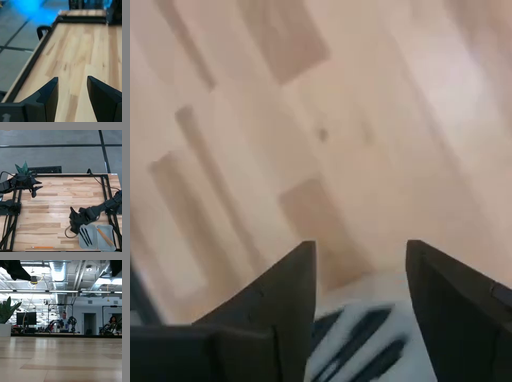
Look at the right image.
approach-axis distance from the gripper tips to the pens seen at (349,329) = 12.0 cm.
